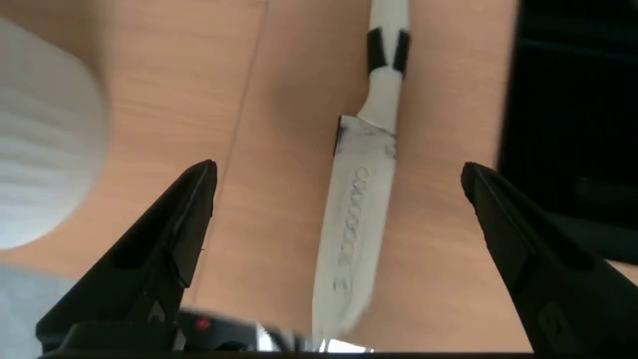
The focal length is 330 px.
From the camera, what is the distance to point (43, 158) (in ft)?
0.68

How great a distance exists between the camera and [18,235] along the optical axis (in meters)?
0.22

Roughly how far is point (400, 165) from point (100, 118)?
244mm

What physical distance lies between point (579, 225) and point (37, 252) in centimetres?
42.2

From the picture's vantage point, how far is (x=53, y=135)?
0.21 m

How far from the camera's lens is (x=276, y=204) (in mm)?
255

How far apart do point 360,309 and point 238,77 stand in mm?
208

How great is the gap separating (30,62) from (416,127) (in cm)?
27.7

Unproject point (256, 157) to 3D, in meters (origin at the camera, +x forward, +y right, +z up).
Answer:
(0.262, -0.049, 0.017)

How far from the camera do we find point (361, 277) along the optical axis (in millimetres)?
231

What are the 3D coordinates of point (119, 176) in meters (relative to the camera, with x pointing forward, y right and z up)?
(0.264, -0.162, 0.002)

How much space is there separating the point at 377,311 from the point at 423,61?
20.3 centimetres

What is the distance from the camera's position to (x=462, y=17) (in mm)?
273

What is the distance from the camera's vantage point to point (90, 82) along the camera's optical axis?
26.7cm

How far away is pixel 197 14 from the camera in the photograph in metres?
0.28

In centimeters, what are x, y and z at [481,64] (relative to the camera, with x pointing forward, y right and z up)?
(26.5, 13.6, 9.4)

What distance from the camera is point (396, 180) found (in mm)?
253

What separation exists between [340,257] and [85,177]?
203 millimetres
